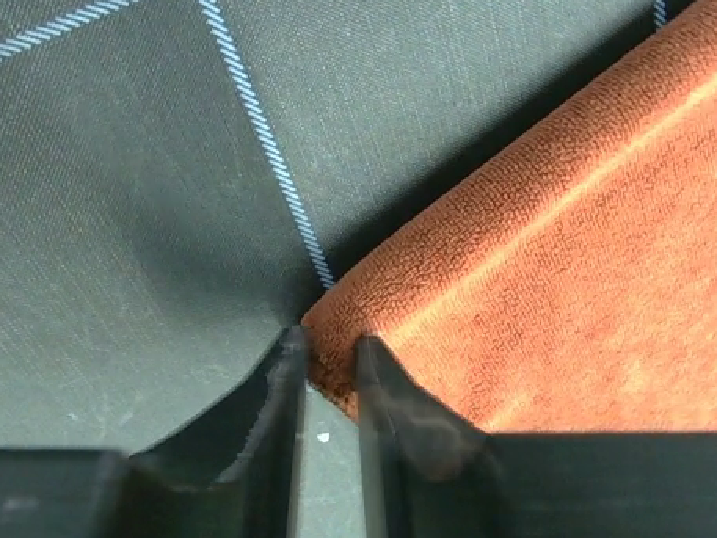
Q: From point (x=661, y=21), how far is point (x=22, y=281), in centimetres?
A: 16.8cm
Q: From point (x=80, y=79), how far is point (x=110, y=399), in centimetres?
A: 8.0cm
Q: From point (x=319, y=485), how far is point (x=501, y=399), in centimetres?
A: 6.3cm
